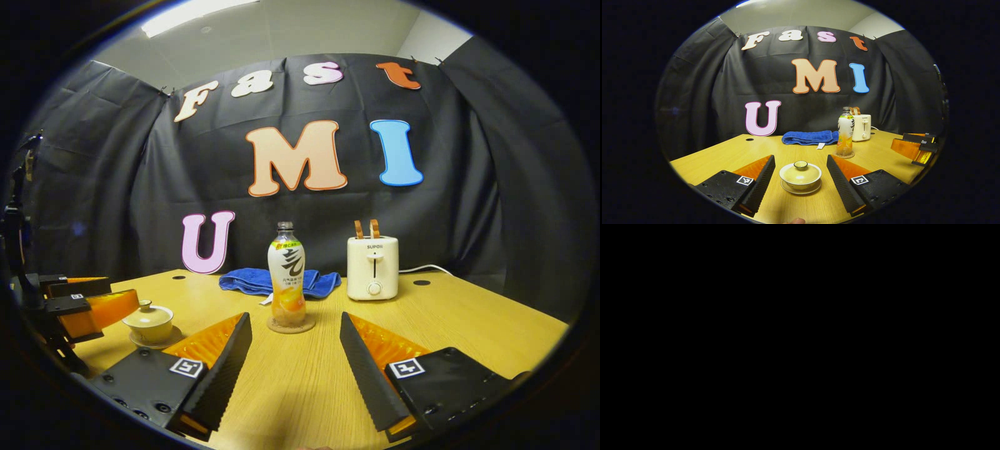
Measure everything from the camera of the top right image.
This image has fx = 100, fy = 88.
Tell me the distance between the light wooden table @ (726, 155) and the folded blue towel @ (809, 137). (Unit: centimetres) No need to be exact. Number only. 43
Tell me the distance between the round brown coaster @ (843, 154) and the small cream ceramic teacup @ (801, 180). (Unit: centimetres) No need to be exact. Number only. 24
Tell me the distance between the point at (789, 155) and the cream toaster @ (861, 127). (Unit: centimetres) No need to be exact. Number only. 39
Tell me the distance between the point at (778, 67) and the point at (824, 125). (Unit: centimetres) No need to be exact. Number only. 57
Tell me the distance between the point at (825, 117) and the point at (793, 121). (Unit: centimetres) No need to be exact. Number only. 21
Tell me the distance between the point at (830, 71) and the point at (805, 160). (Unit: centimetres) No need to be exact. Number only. 63
